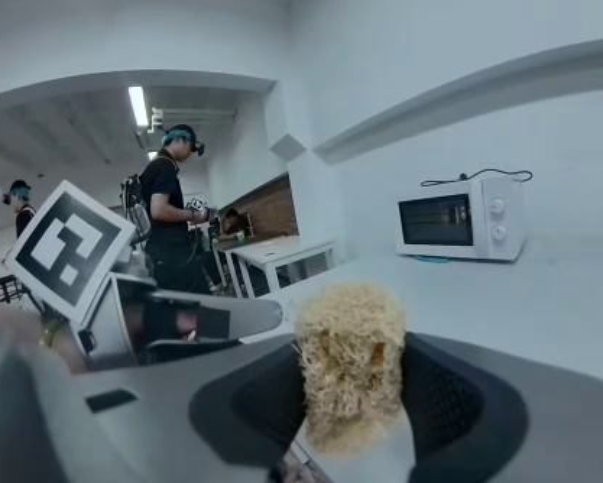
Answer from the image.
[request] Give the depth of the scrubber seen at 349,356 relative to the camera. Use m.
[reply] Close to 0.09 metres.
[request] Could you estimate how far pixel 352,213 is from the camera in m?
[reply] I'd say 1.69 metres.
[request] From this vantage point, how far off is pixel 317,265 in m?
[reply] Close to 2.00 metres.
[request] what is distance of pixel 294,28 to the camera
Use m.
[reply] Estimated at 1.56 metres.
